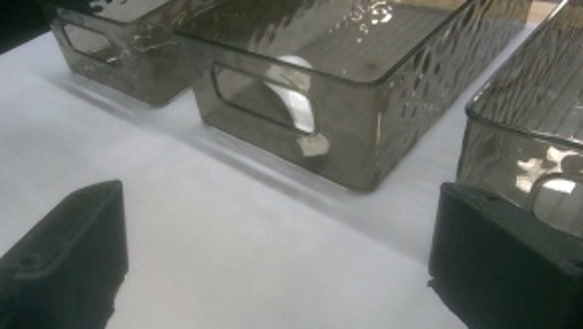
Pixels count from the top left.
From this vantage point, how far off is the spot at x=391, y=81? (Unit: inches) about 8.8 in
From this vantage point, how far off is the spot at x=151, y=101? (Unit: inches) about 14.1 in
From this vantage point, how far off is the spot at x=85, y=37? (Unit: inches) about 14.3 in
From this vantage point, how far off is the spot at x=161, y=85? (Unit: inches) about 13.9 in
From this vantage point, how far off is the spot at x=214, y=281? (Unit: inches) about 9.0 in
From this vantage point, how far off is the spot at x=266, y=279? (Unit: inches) about 8.9 in
